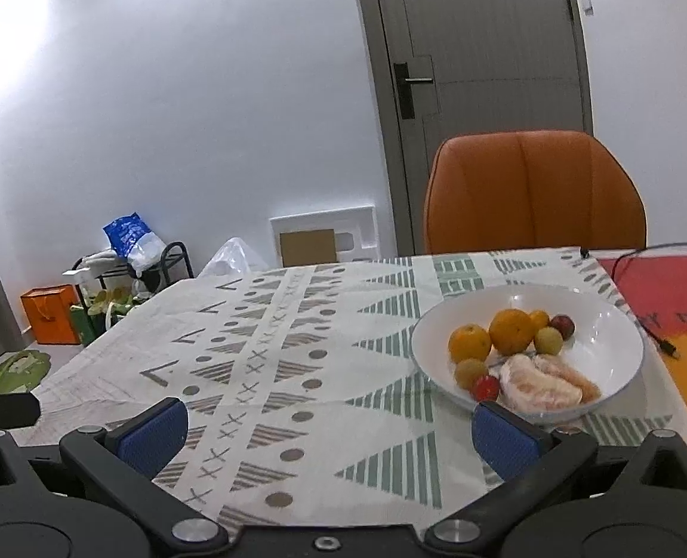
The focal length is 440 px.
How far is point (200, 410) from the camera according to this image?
1.284ft

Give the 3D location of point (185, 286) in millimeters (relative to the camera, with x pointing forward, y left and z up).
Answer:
(726, 267, -11)

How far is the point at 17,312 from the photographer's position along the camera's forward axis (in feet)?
7.689

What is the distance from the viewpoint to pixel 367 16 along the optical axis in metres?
1.573

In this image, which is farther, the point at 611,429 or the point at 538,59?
the point at 538,59

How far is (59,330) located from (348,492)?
2625 mm

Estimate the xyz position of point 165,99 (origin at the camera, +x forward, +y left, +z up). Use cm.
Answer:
(183.0, 81.6, 84.0)

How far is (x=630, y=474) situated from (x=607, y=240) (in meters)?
0.895

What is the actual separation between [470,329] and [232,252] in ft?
5.201

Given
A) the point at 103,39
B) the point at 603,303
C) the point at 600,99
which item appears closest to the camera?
the point at 603,303

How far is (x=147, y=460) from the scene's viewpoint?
0.327 ft

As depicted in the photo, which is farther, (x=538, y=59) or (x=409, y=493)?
(x=538, y=59)

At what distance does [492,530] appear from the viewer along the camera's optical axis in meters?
0.055

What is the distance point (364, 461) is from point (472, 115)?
1.650 meters

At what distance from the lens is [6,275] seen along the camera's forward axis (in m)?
2.270

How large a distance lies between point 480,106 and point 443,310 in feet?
4.864

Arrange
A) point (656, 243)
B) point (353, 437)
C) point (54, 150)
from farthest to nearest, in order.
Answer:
point (54, 150)
point (656, 243)
point (353, 437)

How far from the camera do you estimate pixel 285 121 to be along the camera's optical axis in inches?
70.75

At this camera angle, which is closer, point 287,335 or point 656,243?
point 287,335

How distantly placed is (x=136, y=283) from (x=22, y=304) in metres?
1.036

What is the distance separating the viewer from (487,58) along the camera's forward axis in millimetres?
1563

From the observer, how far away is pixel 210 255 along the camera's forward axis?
208.3cm

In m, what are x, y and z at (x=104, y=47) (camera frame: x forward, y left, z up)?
(1.756, 1.161, 1.160)
